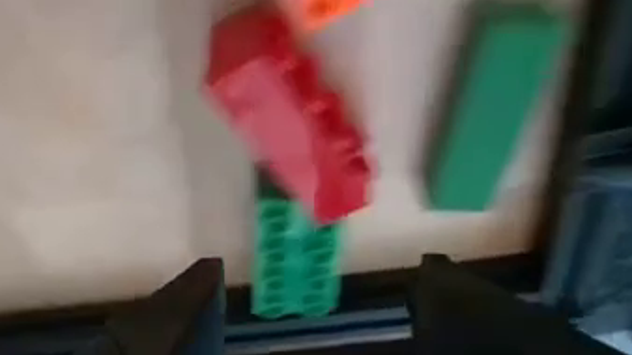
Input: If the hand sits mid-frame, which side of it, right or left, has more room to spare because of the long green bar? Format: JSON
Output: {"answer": "left"}
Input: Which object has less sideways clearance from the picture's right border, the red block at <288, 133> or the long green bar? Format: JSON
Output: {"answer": "the long green bar"}
